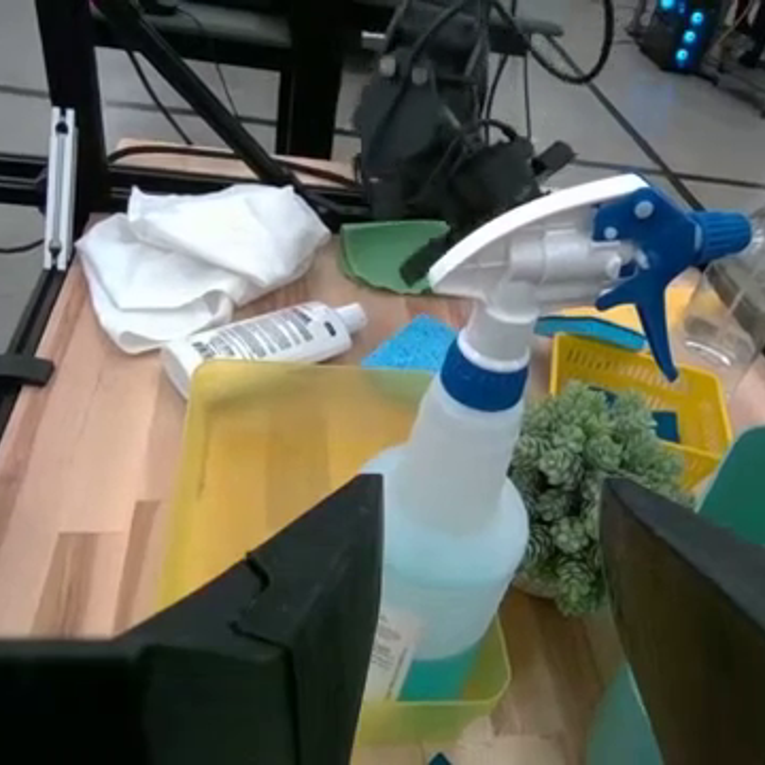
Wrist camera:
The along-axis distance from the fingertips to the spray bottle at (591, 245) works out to 13.7 centimetres.
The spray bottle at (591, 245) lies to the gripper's right.
